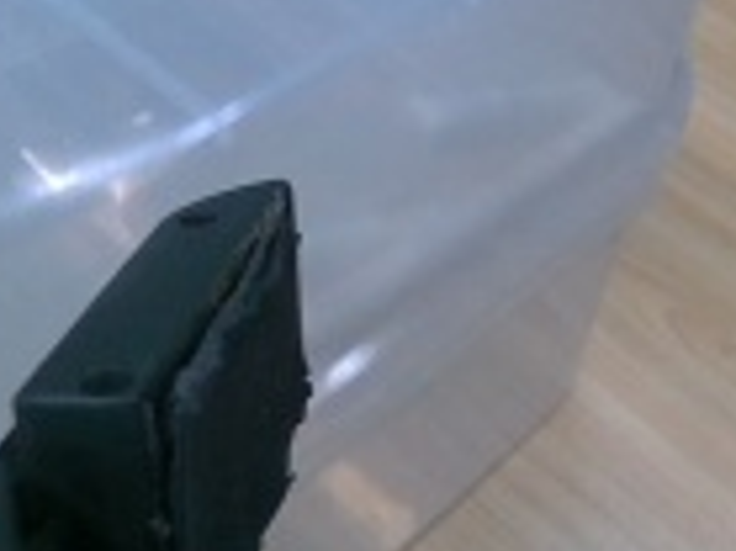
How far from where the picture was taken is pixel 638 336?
0.337 meters

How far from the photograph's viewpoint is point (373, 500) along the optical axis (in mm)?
263

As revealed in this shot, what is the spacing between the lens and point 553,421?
31.8cm

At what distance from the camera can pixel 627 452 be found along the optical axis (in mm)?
313

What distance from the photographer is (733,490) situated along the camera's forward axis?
30.6cm

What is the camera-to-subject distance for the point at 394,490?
0.882 feet
